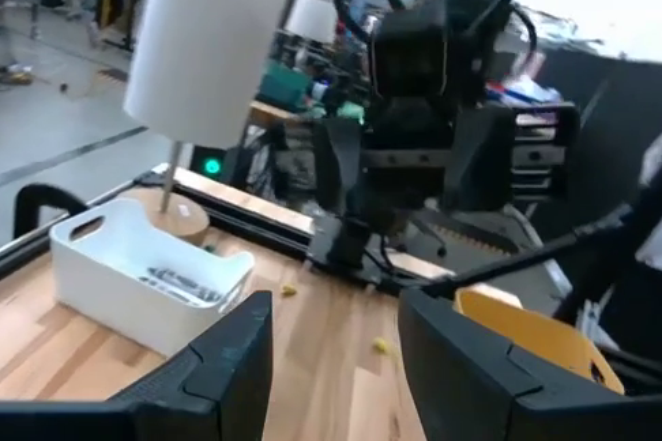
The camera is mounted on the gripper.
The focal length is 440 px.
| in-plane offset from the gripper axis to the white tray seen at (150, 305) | 16 cm left / 16 cm down |
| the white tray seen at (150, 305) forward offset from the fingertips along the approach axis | 29 cm |
